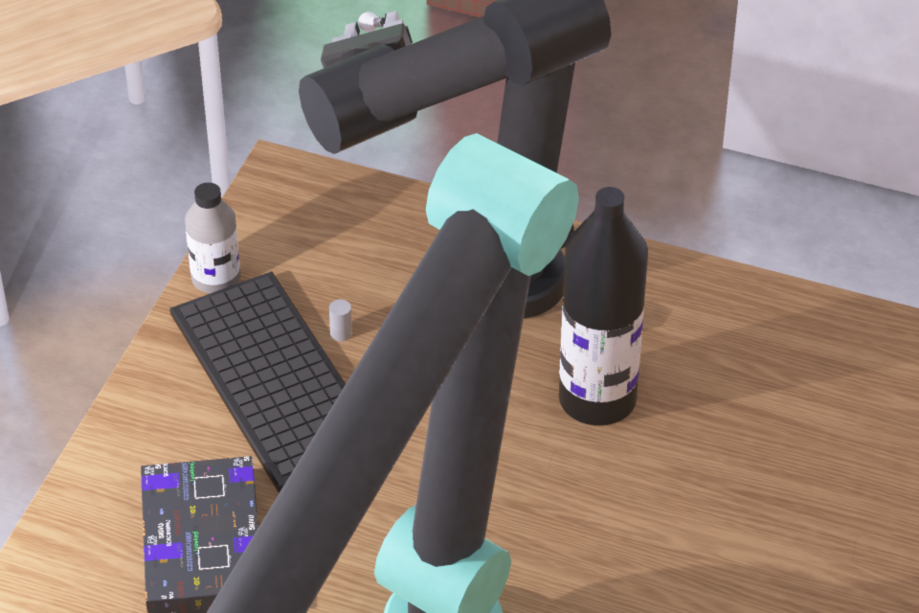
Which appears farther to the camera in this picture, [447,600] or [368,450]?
[447,600]

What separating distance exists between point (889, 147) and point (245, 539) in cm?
170.8

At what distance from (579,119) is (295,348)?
1.425m

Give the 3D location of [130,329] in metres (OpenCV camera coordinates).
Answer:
(-0.505, 0.036, 3.805)

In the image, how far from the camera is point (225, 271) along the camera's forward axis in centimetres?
287.7

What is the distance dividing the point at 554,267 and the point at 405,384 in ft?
2.577

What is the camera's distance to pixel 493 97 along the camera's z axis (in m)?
4.176

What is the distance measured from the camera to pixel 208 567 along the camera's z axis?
2578 mm

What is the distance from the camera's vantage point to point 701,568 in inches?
103.19

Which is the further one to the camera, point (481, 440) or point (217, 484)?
point (217, 484)

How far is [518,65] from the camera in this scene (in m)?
2.555

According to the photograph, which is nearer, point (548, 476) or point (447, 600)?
point (447, 600)

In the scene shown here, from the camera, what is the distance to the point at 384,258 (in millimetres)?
2939

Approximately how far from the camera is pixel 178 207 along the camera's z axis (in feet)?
13.097

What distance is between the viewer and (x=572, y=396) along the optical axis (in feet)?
8.990

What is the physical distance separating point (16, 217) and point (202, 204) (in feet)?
4.050

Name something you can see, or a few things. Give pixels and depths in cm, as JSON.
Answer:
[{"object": "box", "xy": [194, 530], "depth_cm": 261.2}, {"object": "bottle", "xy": [602, 314], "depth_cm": 262.8}]

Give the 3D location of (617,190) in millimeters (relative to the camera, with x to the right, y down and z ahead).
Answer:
(164, -121, 2570)
